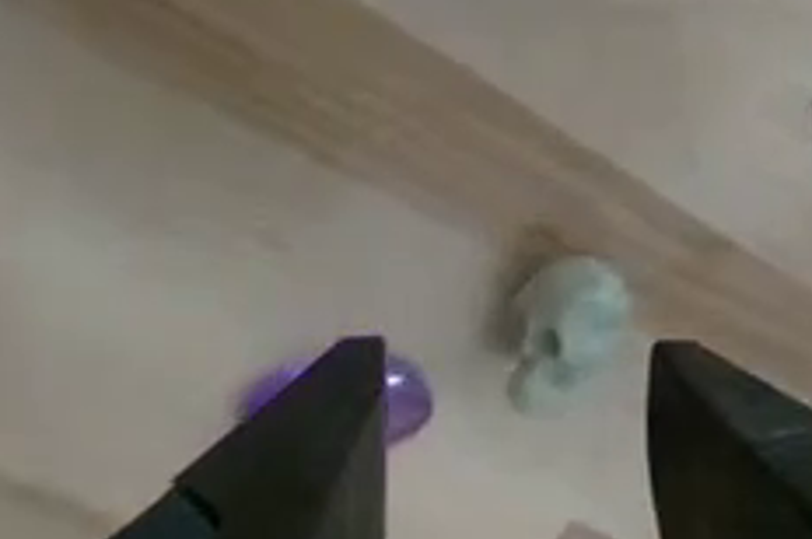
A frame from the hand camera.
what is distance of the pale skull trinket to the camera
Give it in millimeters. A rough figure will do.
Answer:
approximately 144 millimetres
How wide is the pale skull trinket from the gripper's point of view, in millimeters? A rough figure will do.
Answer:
approximately 14 millimetres
